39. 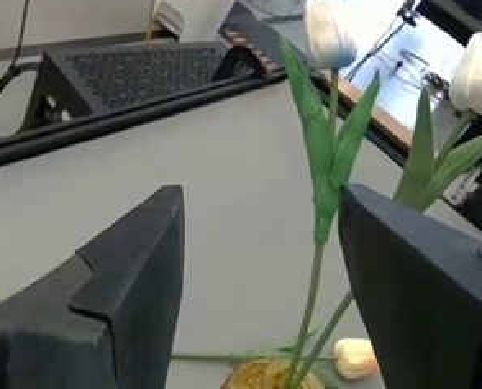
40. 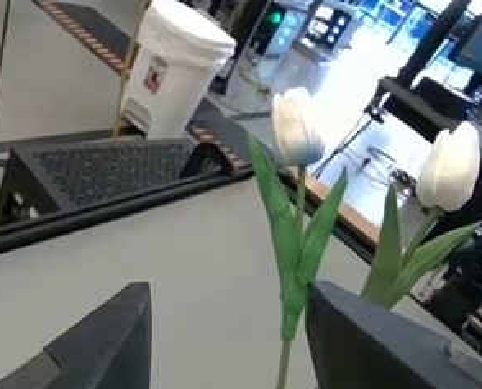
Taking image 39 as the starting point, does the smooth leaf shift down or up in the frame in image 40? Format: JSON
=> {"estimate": "down"}
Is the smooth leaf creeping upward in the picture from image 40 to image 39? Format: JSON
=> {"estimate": "yes"}
